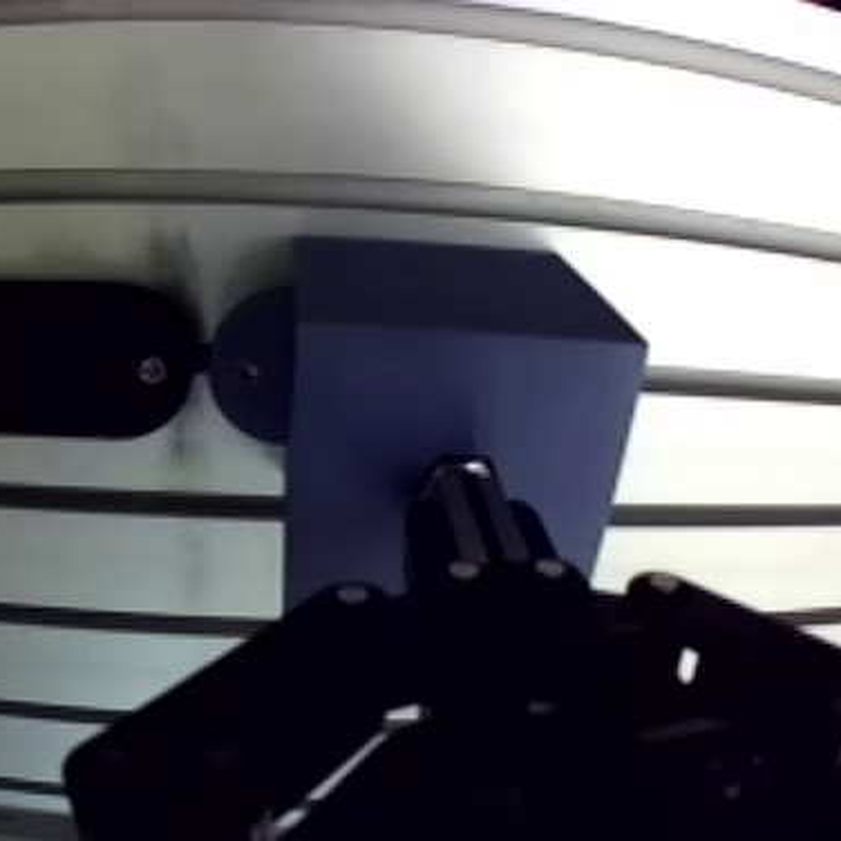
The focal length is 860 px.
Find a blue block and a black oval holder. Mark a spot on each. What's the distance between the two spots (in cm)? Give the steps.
Blue block: pixel (457, 370), depth: about 17.2 cm
Black oval holder: pixel (23, 358), depth: about 23.1 cm
Difference across the image: about 11.1 cm
Depth difference = 23.1 - 17.2 = 5.9 cm
Distance = sqrt(difference across the image^2 + depth difference^2) = sqrt(11.1^2 + 5.9^2) = 12.6 cm
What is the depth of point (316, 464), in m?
0.181
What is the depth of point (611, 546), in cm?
28.2
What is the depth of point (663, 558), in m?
0.284
